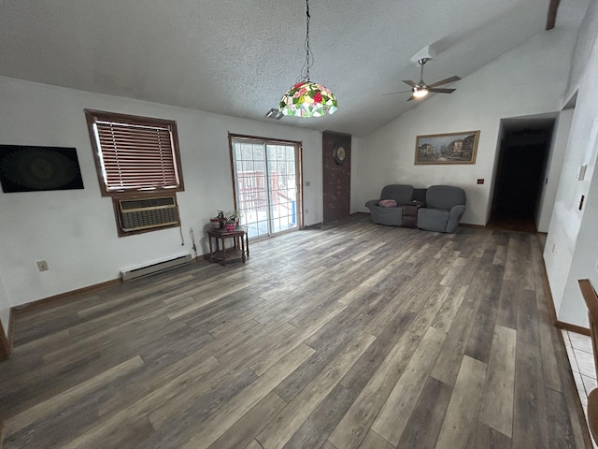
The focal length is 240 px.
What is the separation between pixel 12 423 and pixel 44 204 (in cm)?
206

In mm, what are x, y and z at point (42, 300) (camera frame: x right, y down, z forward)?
(-2794, 830, 2584)

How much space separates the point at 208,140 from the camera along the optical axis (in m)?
3.71

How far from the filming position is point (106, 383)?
64.1 inches

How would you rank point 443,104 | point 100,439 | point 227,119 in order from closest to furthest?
point 100,439 < point 227,119 < point 443,104

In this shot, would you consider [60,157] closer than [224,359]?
No

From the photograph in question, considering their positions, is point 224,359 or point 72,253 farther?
point 72,253

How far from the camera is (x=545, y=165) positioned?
18.5 feet

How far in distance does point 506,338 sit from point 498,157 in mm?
5162

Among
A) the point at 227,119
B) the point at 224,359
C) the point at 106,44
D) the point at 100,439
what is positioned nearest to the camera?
the point at 100,439

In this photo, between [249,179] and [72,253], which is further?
[249,179]

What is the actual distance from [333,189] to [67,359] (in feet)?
18.1

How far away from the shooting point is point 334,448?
3.92 feet

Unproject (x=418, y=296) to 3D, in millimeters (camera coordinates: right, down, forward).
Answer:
(1293, 786, 2574)

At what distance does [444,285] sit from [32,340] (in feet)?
13.5

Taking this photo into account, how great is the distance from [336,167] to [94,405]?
5.89m

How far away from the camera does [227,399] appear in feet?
4.87

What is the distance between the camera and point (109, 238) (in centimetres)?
296

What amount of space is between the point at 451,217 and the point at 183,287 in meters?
4.99

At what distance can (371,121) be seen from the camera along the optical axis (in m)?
5.82

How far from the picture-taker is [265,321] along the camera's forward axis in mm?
2246

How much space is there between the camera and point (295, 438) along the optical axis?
1.25m

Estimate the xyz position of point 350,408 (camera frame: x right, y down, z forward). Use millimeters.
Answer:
(307, 1089, 1406)
